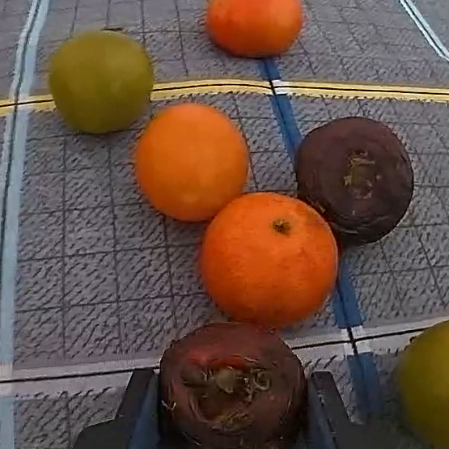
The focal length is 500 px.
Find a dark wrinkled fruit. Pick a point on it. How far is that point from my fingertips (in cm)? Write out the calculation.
Where the fingertips would meet: at (227, 384), depth ≈ 13.1 cm
Dark wrinkled fruit: at (355, 176), depth ≈ 14.1 cm
Forward = object depth - fingertip depth = 14.1 - 13.1 = 1.0 cm
Right of the fingertips ≈ 3.7 cm
Down from the fingertips ≈ -5.8 cm
Straight-line distance = √(forward² + right² + down²) = √(1.0² + 3.7² + (-5.8)²) = 7.0 cm
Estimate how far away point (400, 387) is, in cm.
12.2
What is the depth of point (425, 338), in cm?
12.0
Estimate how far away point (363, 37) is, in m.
0.226
